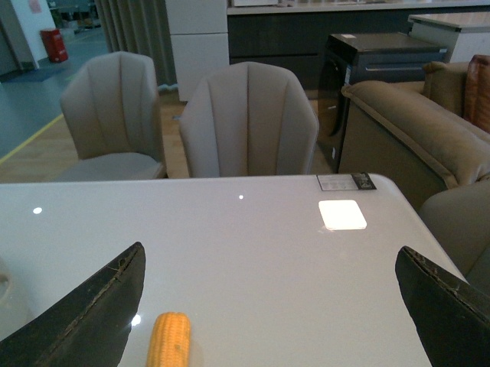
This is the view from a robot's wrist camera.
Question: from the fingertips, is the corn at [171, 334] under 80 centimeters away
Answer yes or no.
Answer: Yes

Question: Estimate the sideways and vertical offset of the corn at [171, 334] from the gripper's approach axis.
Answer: Left by 10.1 centimeters, then down by 27.9 centimeters

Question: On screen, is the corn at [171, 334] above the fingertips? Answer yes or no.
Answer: No

